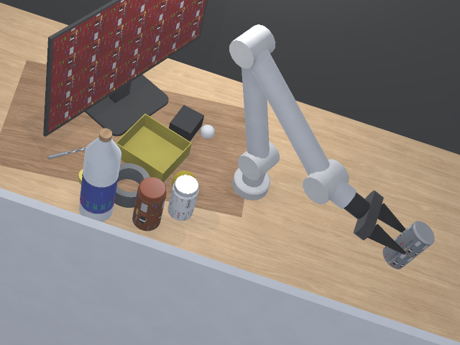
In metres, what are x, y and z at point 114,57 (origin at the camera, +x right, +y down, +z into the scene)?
(-0.300, -0.298, 2.617)

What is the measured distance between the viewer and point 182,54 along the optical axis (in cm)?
315.9

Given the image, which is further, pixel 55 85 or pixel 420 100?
pixel 420 100

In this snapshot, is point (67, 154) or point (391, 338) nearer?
point (391, 338)

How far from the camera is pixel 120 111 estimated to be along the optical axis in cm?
279.9

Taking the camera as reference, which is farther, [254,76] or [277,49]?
[277,49]

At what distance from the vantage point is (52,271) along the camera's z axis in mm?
2172

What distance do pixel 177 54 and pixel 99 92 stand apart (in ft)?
1.78

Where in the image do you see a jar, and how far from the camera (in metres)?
(149, 204), 2.488 metres

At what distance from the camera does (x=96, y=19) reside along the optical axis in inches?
95.43

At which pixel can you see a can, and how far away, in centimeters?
(410, 244), 238.2 centimeters

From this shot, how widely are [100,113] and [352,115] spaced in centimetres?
83.1

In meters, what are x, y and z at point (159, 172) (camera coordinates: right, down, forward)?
(-0.186, 0.001, 2.648)

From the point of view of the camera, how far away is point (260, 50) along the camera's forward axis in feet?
7.80

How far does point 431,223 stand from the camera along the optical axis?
2.77 metres

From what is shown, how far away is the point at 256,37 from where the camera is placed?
7.799 feet

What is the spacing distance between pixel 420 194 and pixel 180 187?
2.364 ft

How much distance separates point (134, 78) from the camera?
9.121 feet

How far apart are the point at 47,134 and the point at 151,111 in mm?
335
